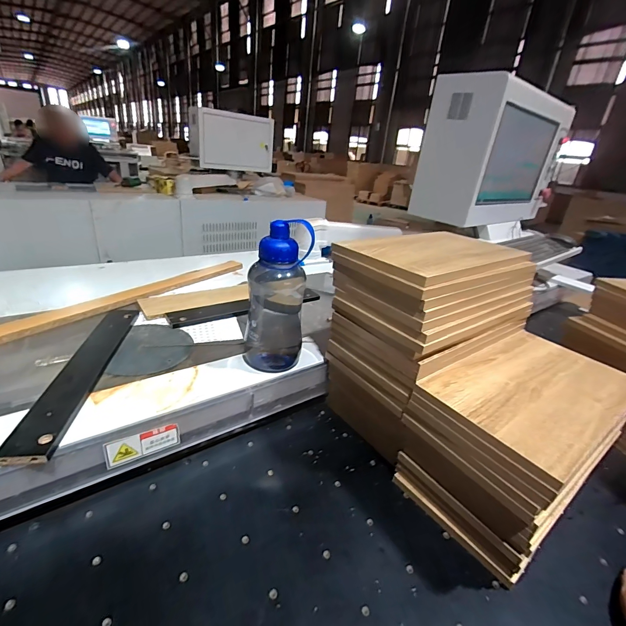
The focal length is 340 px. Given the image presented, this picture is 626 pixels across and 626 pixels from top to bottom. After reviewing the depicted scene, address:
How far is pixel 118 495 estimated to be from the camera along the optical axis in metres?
0.515

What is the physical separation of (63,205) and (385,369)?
2.069m

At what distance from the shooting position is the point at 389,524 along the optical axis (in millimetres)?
510

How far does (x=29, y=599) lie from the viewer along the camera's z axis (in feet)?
1.277

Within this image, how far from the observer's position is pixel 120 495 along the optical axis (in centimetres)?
51.5

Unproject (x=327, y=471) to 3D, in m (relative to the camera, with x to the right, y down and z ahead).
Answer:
(0.024, 0.269, 0.581)

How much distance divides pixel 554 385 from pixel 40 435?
2.386 feet

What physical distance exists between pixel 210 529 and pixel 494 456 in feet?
1.277

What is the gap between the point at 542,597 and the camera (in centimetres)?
44.6

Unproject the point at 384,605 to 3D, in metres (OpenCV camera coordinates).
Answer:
(0.086, 0.355, 0.416)

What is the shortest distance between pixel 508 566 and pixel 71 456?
1.936ft

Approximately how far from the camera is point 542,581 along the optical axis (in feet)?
1.520

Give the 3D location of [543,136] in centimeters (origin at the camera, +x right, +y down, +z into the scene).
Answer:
(69.7, -53.5, 103.9)

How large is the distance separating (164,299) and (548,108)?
138.5 centimetres

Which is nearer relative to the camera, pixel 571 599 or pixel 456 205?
pixel 571 599

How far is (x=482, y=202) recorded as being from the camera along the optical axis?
106.4 centimetres

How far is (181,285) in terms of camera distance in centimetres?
90.2

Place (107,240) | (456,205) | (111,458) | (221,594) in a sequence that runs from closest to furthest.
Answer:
1. (221,594)
2. (111,458)
3. (456,205)
4. (107,240)

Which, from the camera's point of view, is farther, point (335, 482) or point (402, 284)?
point (335, 482)

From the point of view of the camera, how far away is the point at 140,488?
526mm

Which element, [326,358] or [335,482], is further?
[326,358]

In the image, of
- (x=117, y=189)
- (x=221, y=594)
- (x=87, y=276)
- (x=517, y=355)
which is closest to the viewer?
(x=221, y=594)

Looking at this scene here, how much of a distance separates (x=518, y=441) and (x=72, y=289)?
3.268 feet
